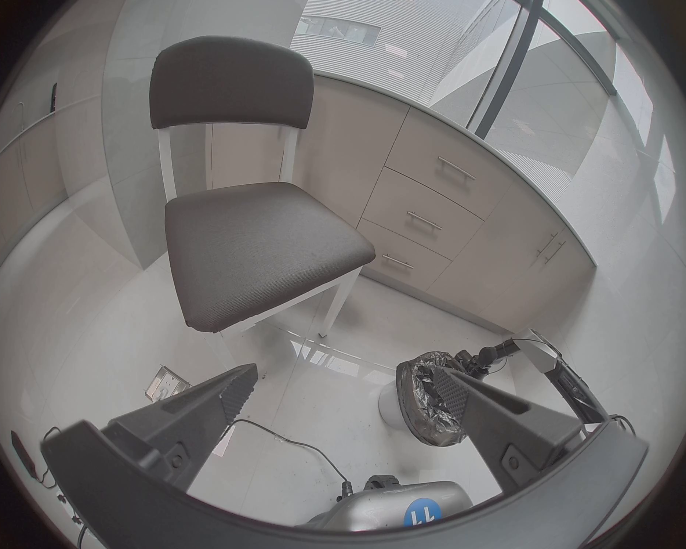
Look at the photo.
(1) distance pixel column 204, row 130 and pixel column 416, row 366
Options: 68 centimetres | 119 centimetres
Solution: 119 centimetres
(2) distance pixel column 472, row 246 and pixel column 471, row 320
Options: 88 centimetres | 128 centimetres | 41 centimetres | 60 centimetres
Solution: 60 centimetres
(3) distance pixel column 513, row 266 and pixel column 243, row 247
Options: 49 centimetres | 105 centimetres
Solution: 105 centimetres
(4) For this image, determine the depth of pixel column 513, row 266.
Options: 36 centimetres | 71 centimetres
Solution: 71 centimetres
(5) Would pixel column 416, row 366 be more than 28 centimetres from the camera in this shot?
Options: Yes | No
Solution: Yes
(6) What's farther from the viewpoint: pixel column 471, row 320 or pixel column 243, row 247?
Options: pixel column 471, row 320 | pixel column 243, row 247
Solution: pixel column 471, row 320
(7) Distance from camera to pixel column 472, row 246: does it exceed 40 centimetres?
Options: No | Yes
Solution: Yes
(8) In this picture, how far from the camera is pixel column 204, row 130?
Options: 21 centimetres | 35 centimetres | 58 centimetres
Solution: 58 centimetres
